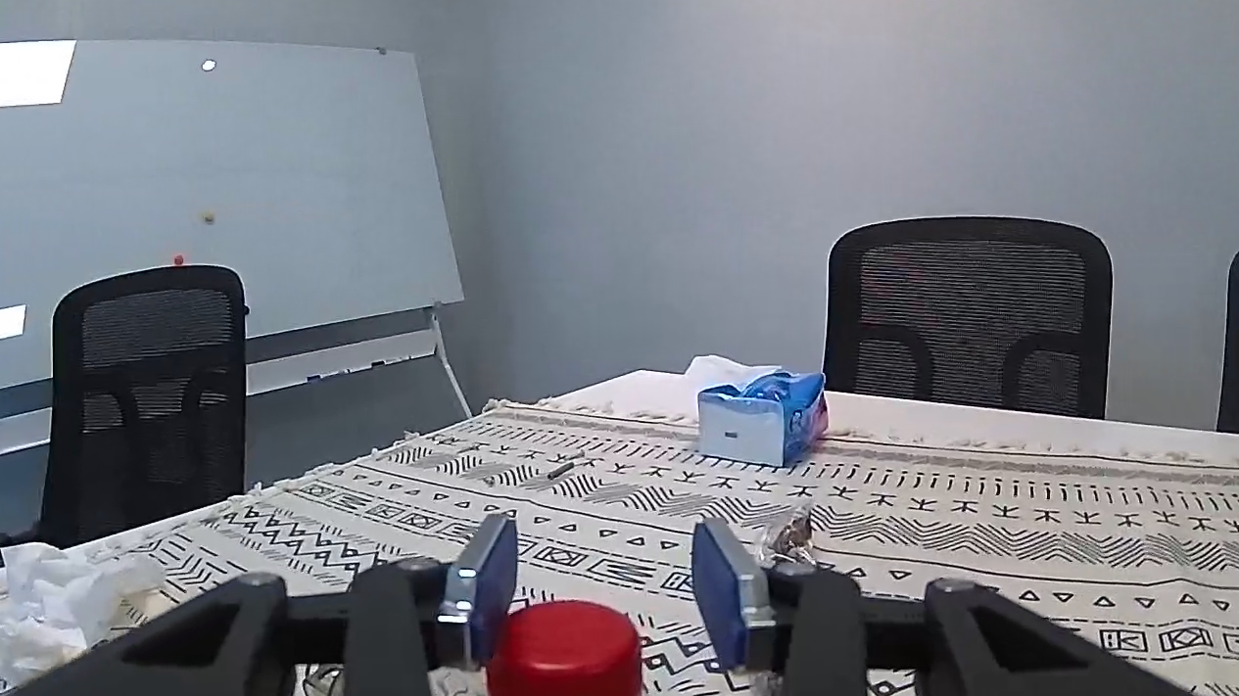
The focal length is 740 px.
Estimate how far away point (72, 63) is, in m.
1.432
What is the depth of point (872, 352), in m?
1.071
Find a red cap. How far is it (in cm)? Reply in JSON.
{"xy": [565, 664], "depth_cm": 11.1}
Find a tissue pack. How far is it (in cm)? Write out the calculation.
Position in the image: (767, 421)
Edge pixels: (761, 463), (763, 375)
Apparent size = √((763 − 761)² + (463 − 375)²) = 88 px
True size ≈ 9.4 cm
Depth = focal length × true size / apparent size = 740 × 9.4 / 88 = 79.0 cm
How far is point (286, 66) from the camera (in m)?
1.936
